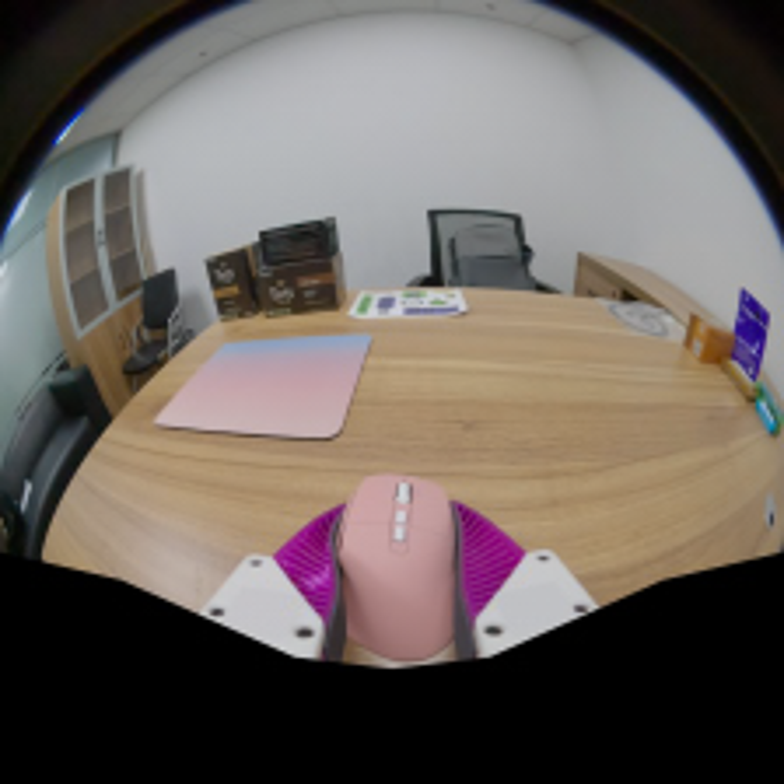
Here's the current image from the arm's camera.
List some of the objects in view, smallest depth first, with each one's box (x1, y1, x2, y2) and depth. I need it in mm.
- pink mouse pad: [154, 336, 371, 438], 339 mm
- black box: [259, 217, 340, 266], 474 mm
- brown cardboard box: [256, 252, 346, 318], 509 mm
- brown cardboard box: [206, 248, 259, 322], 517 mm
- wooden cabinet: [574, 252, 721, 326], 1003 mm
- black office chair: [410, 210, 556, 294], 1065 mm
- black office chair: [122, 270, 192, 392], 1517 mm

